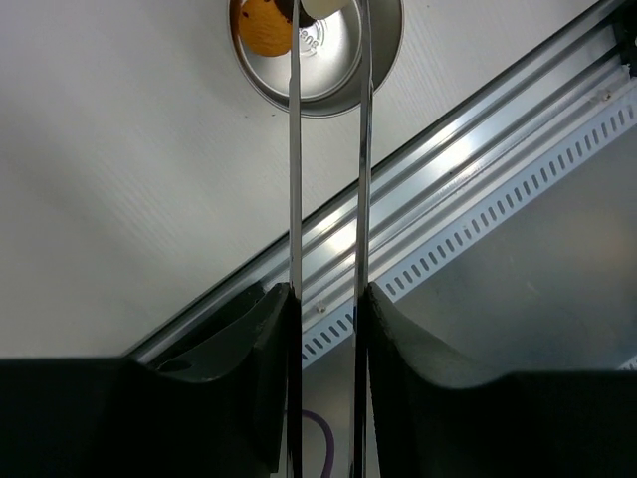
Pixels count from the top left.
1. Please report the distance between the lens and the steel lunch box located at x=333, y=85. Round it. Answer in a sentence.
The steel lunch box located at x=333, y=85 sits 32 centimeters from the camera.
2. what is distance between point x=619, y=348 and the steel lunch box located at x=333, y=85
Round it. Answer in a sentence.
distance from point x=619, y=348 to the steel lunch box located at x=333, y=85 is roughly 54 centimeters
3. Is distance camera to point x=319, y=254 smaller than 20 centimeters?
no
